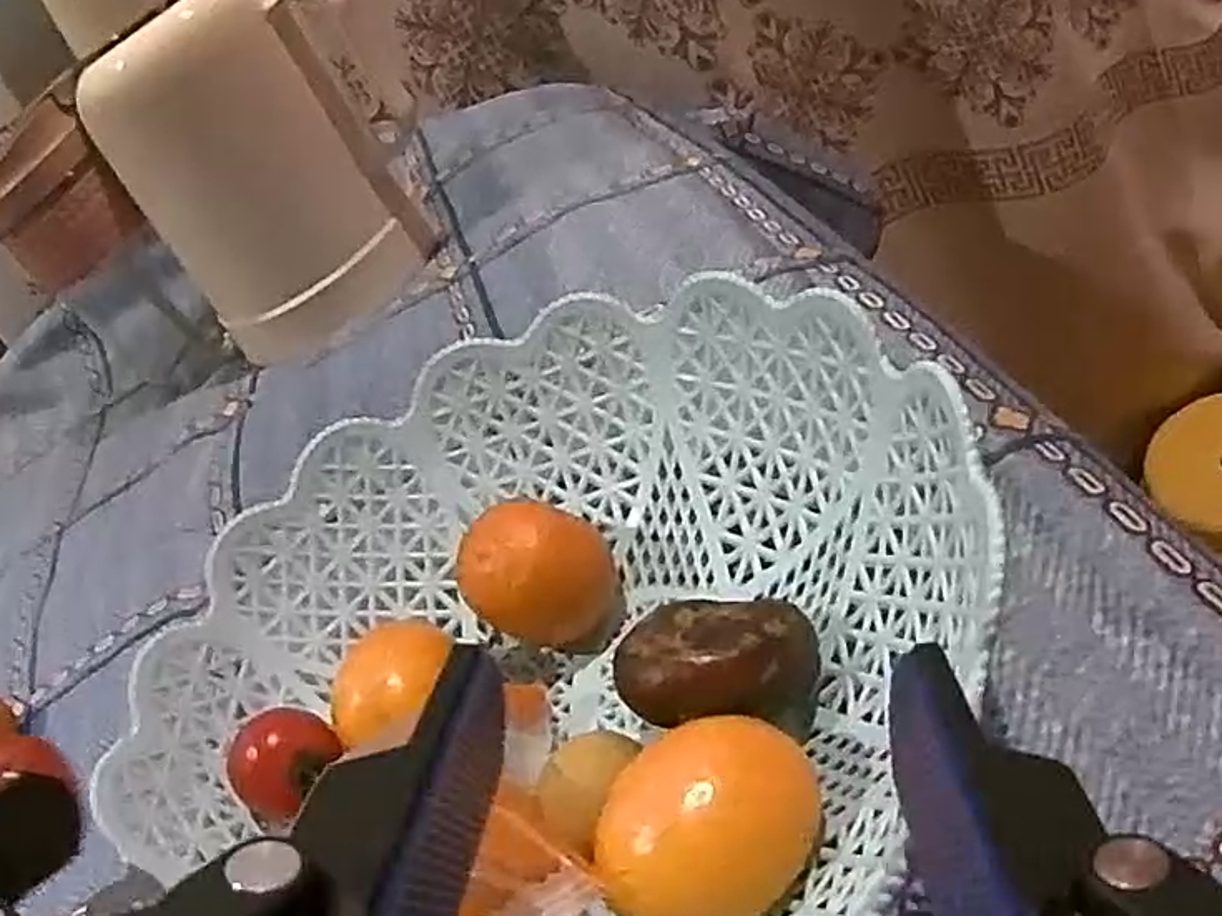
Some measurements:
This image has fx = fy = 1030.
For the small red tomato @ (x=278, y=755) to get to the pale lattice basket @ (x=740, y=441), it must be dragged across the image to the right.
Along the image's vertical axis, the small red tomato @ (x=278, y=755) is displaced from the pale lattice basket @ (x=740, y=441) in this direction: down.
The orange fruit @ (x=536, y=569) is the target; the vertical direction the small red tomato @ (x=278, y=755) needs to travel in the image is up.
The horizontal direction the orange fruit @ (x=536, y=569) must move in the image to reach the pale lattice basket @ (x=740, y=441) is right.
